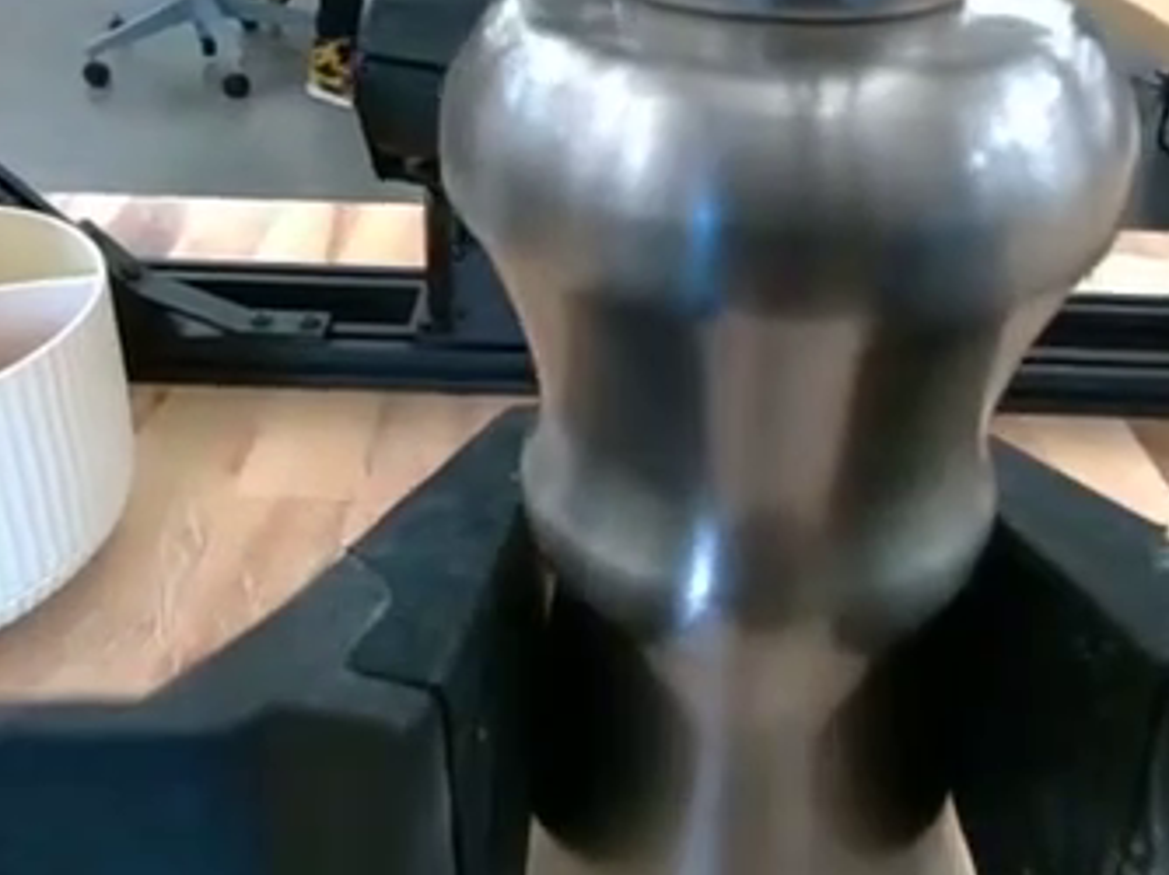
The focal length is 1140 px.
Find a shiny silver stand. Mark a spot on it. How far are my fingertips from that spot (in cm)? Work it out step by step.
Where the fingertips would meet: at (710, 468), depth ≈ 10.9 cm
Shiny silver stand: at (792, 124), depth ≈ 6.0 cm
Ahead = object depth − fingertip depth = 6.0 − 10.9 = -4.9 cm
Right of the fingertips ≈ 0.0 cm
Down from the fingertips ≈ -2.6 cm
Straight-line distance = √(ahead² + right² + down²) = √((-4.9)² + 0.0² + (-2.6)²) = 5.5 cm
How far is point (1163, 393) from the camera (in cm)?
46.5
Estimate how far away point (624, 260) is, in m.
0.062
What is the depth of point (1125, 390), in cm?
46.5
